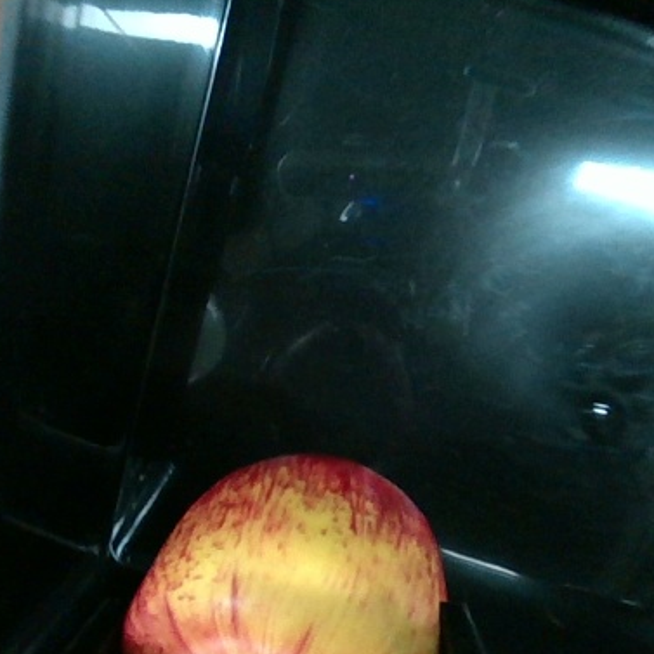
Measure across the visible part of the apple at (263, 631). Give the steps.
Physical span ≈ 6.4 cm
Opposite edges: (124, 631), (439, 631)
Span in pixels = 439 − 124 = 315 px
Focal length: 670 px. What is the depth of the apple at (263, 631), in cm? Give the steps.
Depth = focal length × physical span / span in pixels = 670 × 6.4 / 315 = 13.6 cm
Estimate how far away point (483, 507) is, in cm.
23.4
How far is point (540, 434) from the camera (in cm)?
22.4
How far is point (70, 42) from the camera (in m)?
0.120
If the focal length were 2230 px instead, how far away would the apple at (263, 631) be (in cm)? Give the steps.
Depth = focal length × physical span / span in pixels = 2230 × 6.4 / 315 = 45.3 cm
